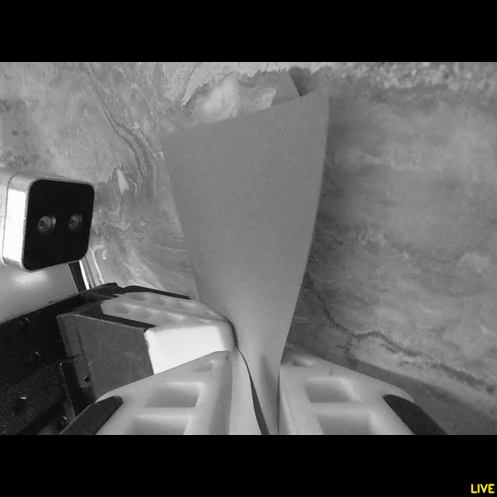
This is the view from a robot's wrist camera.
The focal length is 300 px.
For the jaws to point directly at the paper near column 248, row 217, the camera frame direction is up.
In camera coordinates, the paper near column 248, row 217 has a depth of 10 cm.
